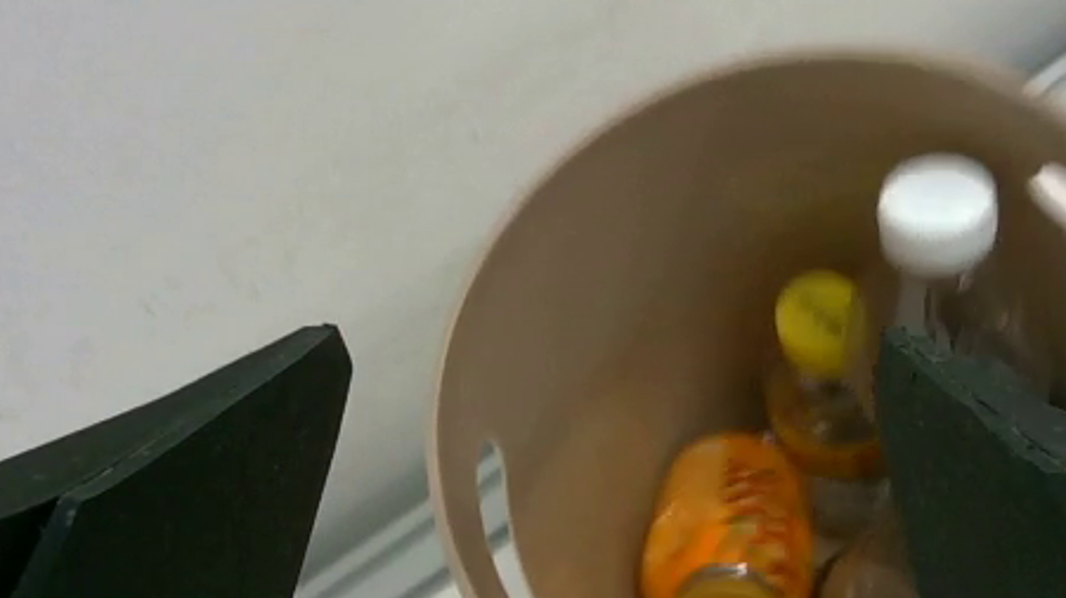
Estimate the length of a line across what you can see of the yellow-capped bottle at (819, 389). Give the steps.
Actual span ≈ 10.1 cm
Edge pixels: (805, 272), (838, 537)
Span in pixels = √((838 - 805)² + (537 - 272)²) = 267 px
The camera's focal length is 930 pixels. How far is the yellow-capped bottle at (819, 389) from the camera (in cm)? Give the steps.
Depth = focal length × actual span / span in pixels = 930 × 10.1 / 267 = 35.2 cm
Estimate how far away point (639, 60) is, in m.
0.40
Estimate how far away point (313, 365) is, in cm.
13.8
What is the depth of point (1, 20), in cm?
26.6
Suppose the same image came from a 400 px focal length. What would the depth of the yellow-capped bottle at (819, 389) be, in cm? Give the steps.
Depth = focal length × actual span / span in pixels = 400 × 10.1 / 267 = 15.1 cm
